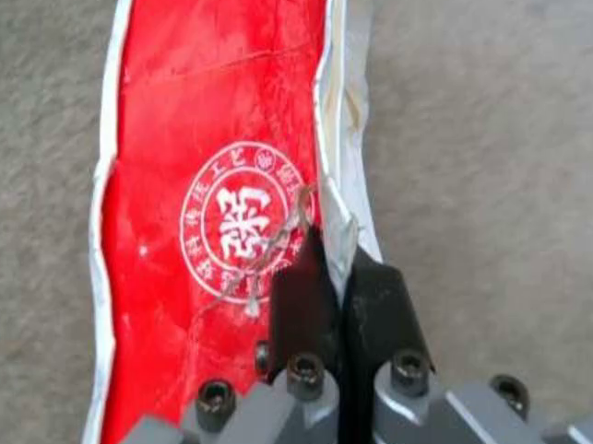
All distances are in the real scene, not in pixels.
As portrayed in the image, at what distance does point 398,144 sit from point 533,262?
6.7 cm

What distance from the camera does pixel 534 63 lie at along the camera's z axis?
0.806 feet

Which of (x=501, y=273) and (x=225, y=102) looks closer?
(x=225, y=102)

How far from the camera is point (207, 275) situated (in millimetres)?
139

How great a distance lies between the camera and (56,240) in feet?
0.49

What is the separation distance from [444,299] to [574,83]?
0.463ft

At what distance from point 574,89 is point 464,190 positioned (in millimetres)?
97

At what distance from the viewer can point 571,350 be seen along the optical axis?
17.3 centimetres

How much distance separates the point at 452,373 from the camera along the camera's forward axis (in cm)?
15.9

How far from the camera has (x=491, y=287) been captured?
178mm

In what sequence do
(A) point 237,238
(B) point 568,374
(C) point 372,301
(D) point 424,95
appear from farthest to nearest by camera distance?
(D) point 424,95
(B) point 568,374
(A) point 237,238
(C) point 372,301

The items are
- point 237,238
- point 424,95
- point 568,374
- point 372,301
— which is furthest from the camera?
point 424,95

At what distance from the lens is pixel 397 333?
0.330 ft

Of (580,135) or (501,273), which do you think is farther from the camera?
(580,135)

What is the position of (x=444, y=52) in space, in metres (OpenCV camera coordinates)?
(0.075, -0.065, 0.234)

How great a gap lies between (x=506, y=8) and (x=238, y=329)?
0.22 meters

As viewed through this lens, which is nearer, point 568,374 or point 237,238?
point 237,238

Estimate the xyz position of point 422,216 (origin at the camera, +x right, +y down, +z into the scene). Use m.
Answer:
(0.051, -0.001, 0.185)

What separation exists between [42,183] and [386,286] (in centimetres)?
12.2

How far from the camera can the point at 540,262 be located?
0.19 m

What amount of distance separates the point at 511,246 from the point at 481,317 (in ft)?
0.11

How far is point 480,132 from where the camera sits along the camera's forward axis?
214 mm

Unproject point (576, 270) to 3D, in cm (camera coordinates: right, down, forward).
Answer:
(11.9, 1.6, 19.1)
